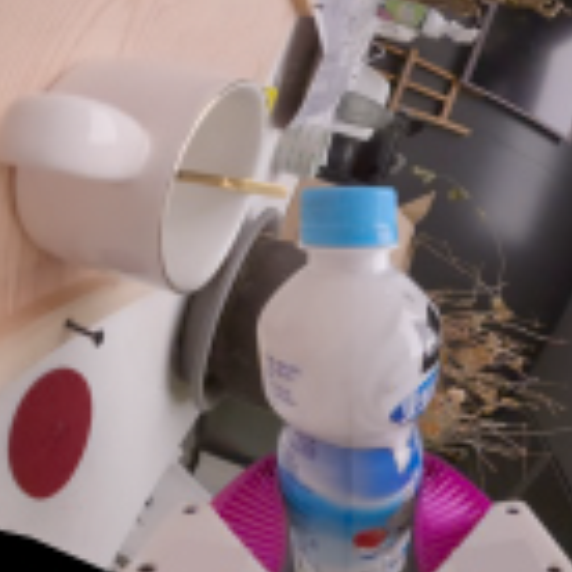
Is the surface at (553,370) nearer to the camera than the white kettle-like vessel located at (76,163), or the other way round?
The white kettle-like vessel located at (76,163)

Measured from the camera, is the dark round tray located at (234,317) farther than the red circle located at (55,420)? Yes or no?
Yes

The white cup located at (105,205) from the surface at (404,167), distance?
2418 millimeters

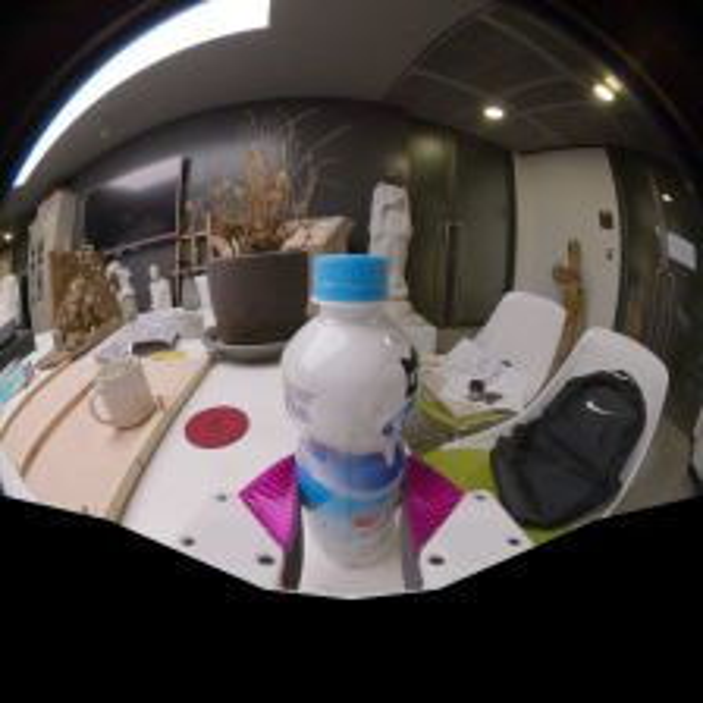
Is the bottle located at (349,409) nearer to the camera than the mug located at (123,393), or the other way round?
The bottle

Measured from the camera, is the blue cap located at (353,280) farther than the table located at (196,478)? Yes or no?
No

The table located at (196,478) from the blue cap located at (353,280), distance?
268 millimeters

